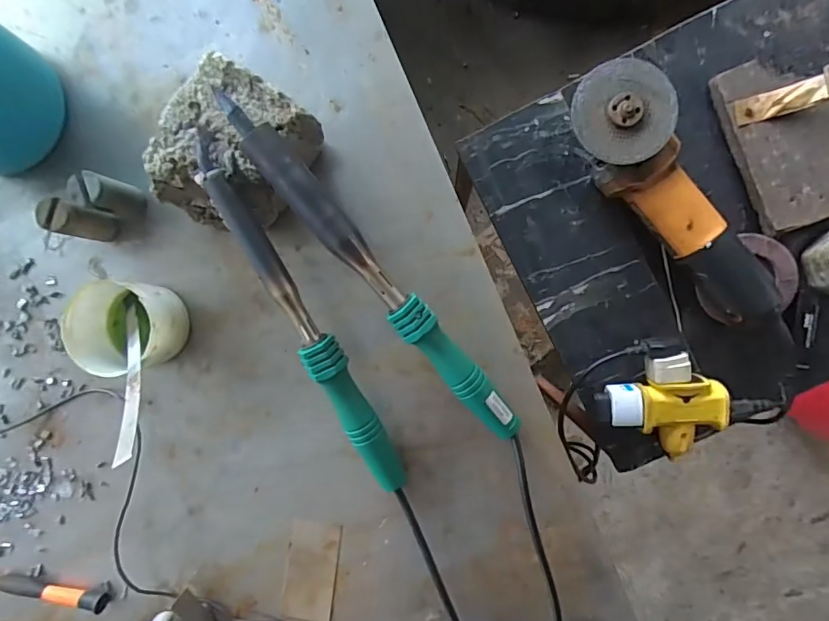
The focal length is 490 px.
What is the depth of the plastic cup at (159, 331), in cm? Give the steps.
Opposite edges: (59, 325), (191, 325)
Real size across the line of sight ≈ 9.6 cm
Size in pixels = 191 - 59 = 132 px
Depth = focal length · real size / size in pixels = 490 · 9.6 / 132 = 35.6 cm
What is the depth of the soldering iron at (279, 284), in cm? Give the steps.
Opposite edges: (198, 149), (399, 487)
Real size across the line of sight ≈ 26.8 cm
Size in pixels = √((399 - 198)² + (487 - 149)²) = 393 px
Depth = focal length · real size / size in pixels = 490 · 26.8 / 393 = 33.4 cm
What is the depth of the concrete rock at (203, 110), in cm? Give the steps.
Opposite edges: (276, 88), (191, 219)
Real size across the line of sight ≈ 11.0 cm
Size in pixels = √((276 - 191)² + (219 - 88)²) = 156 px
Depth = focal length · real size / size in pixels = 490 · 11.0 / 156 = 34.6 cm
